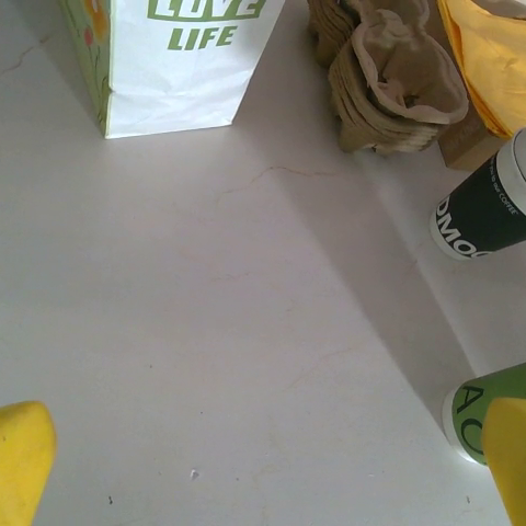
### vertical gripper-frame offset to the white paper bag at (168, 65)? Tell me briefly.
6.7 cm up in the wrist view.

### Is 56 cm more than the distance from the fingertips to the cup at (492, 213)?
yes

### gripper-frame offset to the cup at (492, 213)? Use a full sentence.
It's 18.7 cm to the right, 4.4 cm down and 26.6 cm forward.

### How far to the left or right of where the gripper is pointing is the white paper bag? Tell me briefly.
It's 6.3 cm to the left.

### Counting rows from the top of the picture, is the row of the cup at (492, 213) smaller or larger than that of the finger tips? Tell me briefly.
The row number is smaller for the cup at (492, 213).

